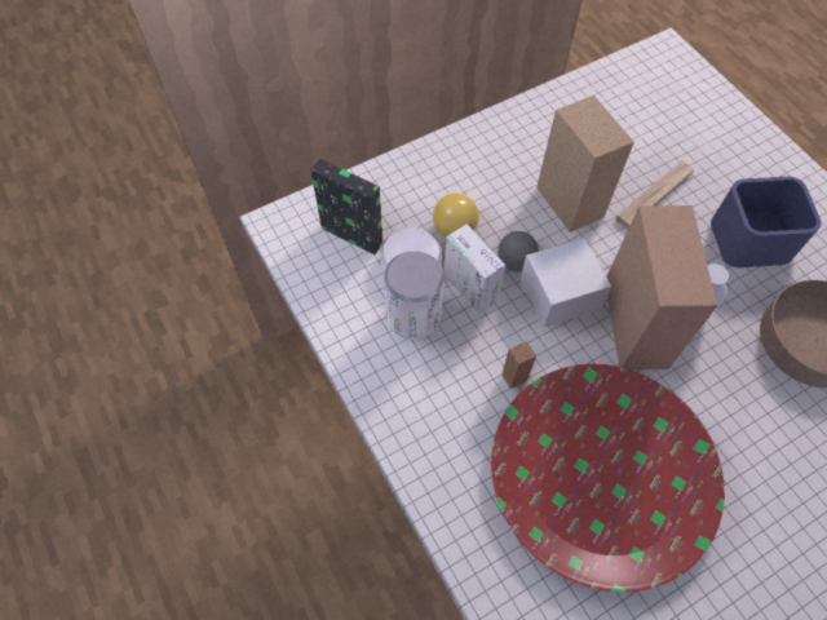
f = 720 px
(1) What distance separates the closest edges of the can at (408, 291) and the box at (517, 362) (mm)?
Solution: 107 mm
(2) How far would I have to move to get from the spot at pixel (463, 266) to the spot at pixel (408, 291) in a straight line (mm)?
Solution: 102 mm
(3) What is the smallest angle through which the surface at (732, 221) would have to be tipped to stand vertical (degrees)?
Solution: 0 deg
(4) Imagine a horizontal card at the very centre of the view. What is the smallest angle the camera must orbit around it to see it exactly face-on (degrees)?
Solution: 29 deg
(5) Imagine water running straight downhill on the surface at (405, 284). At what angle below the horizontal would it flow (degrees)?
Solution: 0 deg
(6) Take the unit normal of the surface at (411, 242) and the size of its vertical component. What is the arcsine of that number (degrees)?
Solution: 90 deg
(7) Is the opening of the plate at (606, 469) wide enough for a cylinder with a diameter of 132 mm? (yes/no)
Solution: Yes
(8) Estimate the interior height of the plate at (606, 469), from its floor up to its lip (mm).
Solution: 17 mm
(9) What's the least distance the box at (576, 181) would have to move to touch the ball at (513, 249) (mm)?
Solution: 69 mm
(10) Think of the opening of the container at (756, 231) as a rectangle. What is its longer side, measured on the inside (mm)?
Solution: 93 mm
